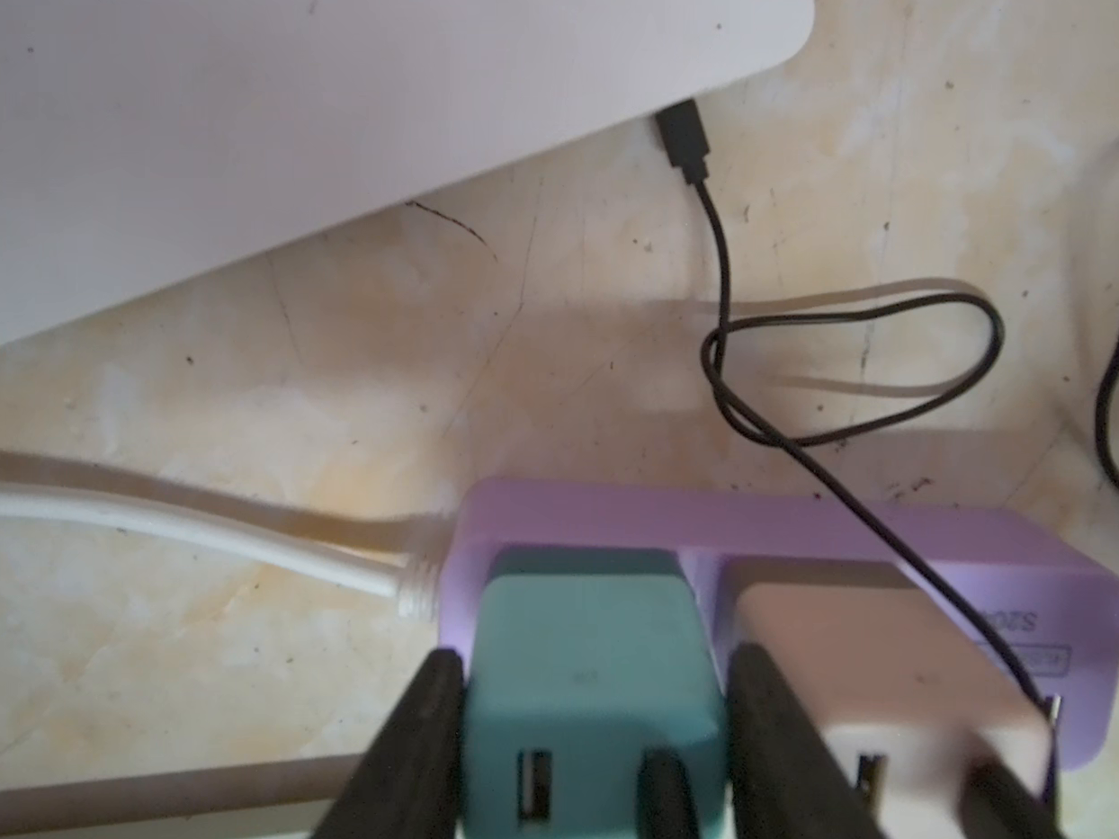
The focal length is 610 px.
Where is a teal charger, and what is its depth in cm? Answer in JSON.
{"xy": [591, 671], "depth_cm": 9.1}
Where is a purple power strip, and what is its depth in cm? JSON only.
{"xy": [1059, 603], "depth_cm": 13.6}
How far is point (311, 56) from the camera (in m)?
0.12
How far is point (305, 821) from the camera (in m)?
0.16
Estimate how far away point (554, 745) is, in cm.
8.3
